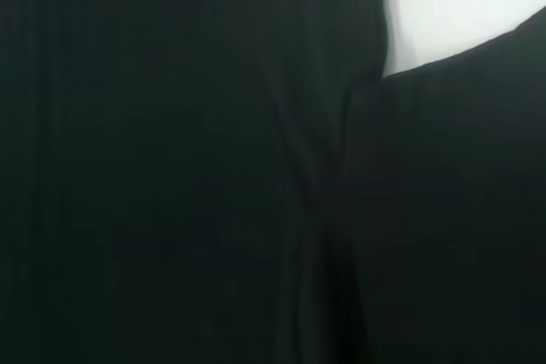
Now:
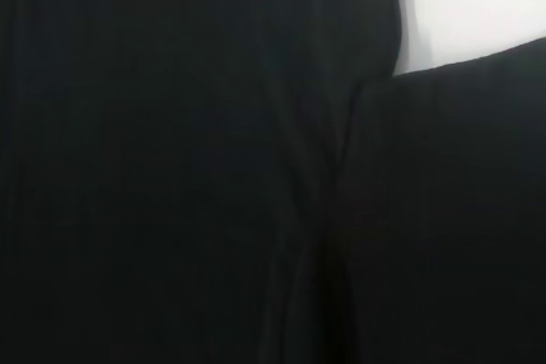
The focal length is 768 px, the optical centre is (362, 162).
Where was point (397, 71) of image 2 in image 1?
[386, 73]
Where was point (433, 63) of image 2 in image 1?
[416, 61]
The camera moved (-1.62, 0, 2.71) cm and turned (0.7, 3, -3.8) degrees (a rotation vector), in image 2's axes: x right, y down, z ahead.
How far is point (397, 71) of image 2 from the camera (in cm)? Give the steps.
Same point in image 1: (386, 73)
Lens distortion: small
With the camera's turn undone = (386, 73) rotated by (-0.7, -3, 3.8) degrees = (351, 83)
Disparity in x = 351 - 397 = -46 px
Pixels from centre = 351 - 362 = -11 px
Depth = (focal length · move right - pixels from centre · move ahead) / disparity = (768 · (-1.62) - (-11) · 2.71) / (-46) = (-1244.16 - (-29.81)) / (-46) = -1214.35 / (-46) = 26.4 cm
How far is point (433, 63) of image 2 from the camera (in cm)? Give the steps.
Same point in image 1: (416, 61)
Lens distortion: small
With the camera's turn undone = (416, 61) rotated by (-0.7, -3, 3.8) degrees = (382, 73)
Disparity in x = 382 - 433 = -51 px
Pixels from centre = 382 - 362 = 20 px
Depth = (focal length · move right - pixels from centre · move ahead) / disparity = (768 · (-1.62) - 20 · 2.71) / (-51) = (-1244.16 - 54.2) / (-51) = -1298.36 / (-51) = 25.5 cm
